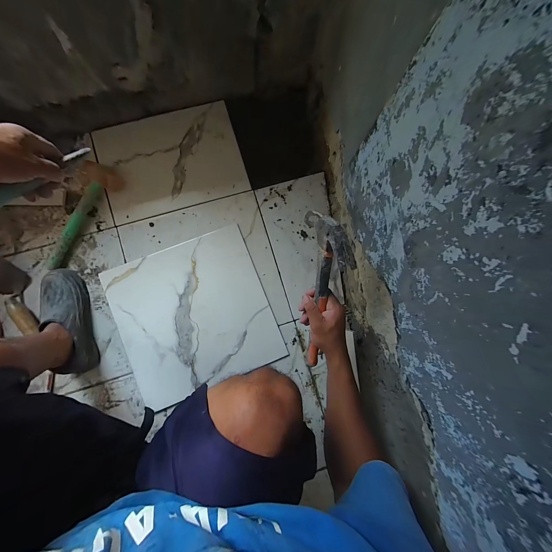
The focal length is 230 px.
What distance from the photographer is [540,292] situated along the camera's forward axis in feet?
0.585

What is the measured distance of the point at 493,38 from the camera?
192mm

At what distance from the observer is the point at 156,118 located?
695 mm

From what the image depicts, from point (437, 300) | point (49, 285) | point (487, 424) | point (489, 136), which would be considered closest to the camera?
point (489, 136)

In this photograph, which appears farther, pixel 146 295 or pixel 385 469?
pixel 146 295

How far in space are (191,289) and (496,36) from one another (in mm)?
661

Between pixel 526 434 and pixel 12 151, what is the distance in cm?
55.7

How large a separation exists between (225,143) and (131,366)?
695mm

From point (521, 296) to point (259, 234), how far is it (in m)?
0.573

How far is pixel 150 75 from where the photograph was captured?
58.5cm

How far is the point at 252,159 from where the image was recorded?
71.2 centimetres

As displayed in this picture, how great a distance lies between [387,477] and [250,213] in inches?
25.09

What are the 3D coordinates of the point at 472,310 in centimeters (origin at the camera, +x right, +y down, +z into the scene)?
(19.7, 3.4, 23.5)

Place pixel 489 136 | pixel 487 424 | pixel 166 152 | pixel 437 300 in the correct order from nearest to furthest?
pixel 489 136
pixel 487 424
pixel 437 300
pixel 166 152

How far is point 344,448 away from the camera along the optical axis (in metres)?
0.391

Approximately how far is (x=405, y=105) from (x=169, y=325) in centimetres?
67.4

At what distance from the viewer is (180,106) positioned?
0.705 meters

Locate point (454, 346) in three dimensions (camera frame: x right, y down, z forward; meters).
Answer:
(0.201, 0.079, 0.264)

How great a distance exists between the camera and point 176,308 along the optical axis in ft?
2.123

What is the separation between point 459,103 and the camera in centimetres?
22.8

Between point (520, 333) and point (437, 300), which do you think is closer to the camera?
point (520, 333)

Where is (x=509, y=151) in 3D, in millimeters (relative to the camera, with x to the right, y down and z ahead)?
(187, -99, 188)

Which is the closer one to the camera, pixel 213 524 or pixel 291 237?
pixel 213 524
